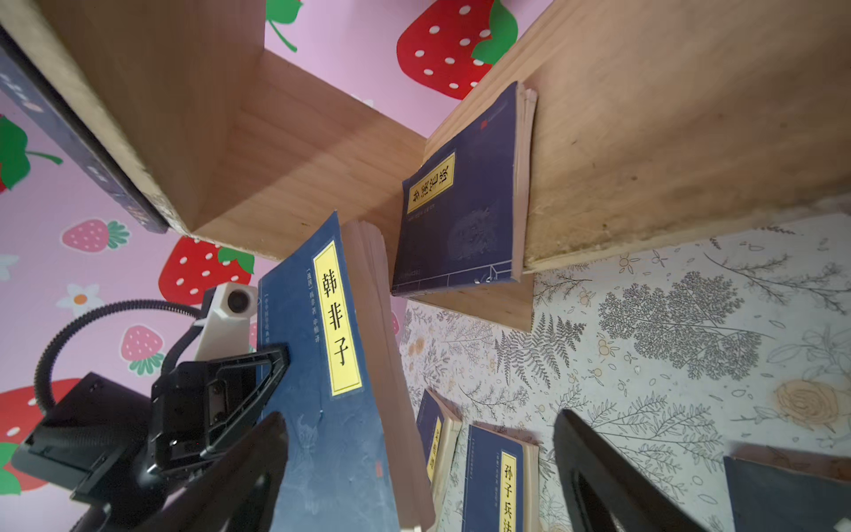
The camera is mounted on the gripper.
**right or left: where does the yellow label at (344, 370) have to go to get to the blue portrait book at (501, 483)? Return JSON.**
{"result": "right"}

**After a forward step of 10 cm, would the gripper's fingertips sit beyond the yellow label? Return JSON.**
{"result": true}

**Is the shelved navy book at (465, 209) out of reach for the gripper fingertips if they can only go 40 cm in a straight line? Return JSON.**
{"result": false}

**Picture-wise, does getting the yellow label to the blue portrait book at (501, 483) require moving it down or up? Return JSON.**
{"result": "down"}

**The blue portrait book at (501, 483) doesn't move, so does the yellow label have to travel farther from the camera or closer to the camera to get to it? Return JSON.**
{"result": "farther"}

